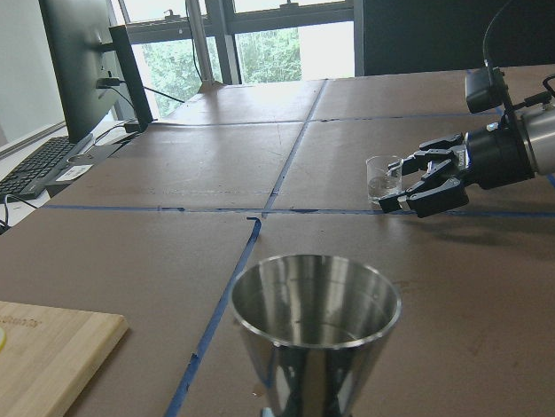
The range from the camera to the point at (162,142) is 0.922 meters.
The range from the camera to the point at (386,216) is 0.550 meters.
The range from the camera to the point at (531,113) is 0.438 meters.
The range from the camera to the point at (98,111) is 1.005 meters.
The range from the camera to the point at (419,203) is 0.483 meters.
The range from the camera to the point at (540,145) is 0.423 meters.
